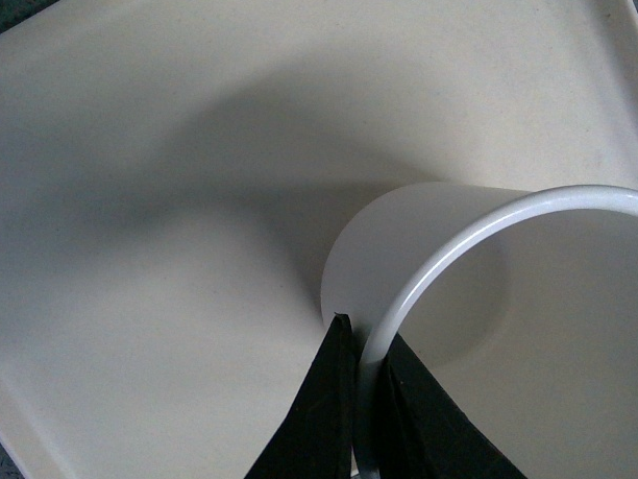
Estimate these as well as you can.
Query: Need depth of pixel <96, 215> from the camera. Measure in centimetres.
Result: 16.0 centimetres
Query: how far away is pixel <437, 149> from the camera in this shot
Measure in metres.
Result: 0.167 metres
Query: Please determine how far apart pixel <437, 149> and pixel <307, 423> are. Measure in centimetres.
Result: 13.0 centimetres
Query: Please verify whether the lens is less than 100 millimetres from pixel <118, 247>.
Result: nope
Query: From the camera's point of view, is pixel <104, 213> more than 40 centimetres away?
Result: nope
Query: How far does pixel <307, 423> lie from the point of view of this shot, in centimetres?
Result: 6.5 centimetres
